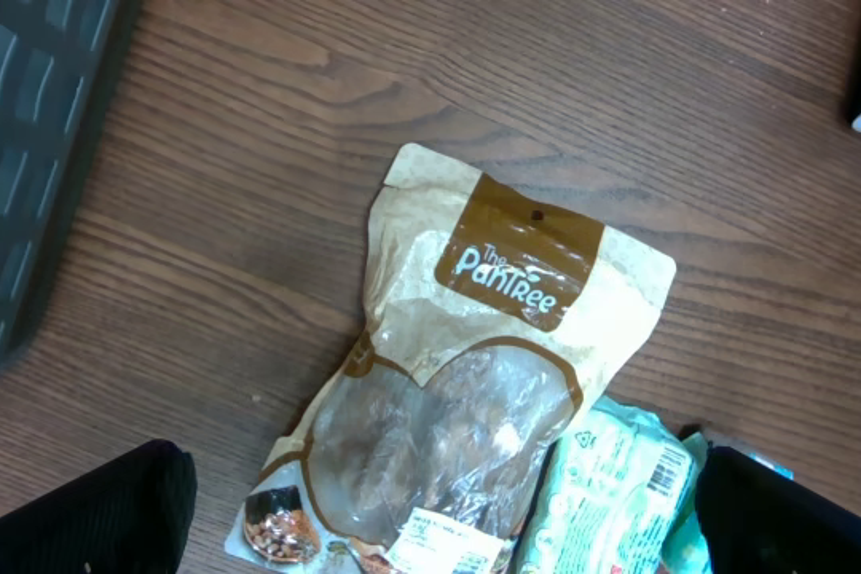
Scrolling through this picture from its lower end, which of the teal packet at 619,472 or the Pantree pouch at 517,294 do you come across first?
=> The teal packet.
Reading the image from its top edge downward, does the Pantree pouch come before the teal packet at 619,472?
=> Yes.
